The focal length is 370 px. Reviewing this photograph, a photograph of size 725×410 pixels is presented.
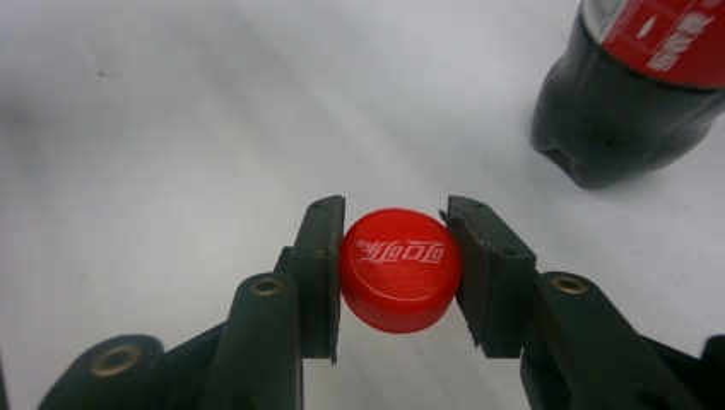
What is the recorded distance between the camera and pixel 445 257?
0.283ft

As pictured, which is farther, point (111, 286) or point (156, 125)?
point (156, 125)

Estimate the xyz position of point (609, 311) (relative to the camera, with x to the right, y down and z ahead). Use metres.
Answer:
(0.041, 0.018, 0.061)

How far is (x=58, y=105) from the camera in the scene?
21.5cm

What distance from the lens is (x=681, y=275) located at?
14.6 cm

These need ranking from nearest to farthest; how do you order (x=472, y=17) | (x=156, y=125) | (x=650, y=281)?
(x=650, y=281) → (x=156, y=125) → (x=472, y=17)

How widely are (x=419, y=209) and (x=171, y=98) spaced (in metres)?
0.15

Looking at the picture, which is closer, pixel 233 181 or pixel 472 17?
pixel 233 181

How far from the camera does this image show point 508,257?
7.2cm

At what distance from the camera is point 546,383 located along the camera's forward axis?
0.07 metres

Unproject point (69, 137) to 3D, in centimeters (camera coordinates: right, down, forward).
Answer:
(-16.1, -3.7, 20.3)

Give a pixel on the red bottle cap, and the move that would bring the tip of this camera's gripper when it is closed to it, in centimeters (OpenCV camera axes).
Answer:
(399, 272), offset (-0.1, 0.9, -3.0)

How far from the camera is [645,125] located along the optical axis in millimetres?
125

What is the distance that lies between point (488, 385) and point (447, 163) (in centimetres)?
9.6

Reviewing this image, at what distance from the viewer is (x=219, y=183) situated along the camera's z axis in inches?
7.16

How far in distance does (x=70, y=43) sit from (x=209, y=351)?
0.894 feet

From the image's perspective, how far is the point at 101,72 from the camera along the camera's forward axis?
0.23 meters

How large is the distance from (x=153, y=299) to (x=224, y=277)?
0.03m
